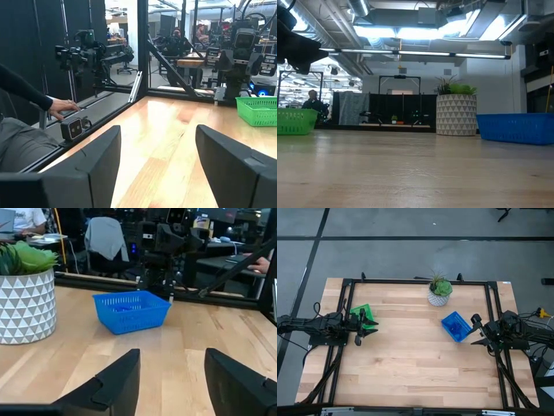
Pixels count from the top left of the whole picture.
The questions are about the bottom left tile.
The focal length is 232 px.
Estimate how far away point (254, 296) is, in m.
0.791
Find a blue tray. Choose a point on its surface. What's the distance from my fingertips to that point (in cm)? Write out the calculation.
Where the fingertips would meet: pixel (174, 359), depth ~ 11.0 cm
Blue tray: pixel (131, 311), depth ~ 48.7 cm
Ahead = object depth - fingertip depth = 48.7 - 11.0 = 37.7 cm
Right of the fingertips ~ -5.5 cm
Down from the fingertips ~ -3.5 cm
Straight-line distance = sqrt(ahead**2 + right**2 + down**2) = sqrt(37.7**2 + (-5.5)**2 + (-3.5)**2) = 38.3 cm
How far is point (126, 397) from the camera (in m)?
0.070
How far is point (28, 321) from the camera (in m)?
0.411
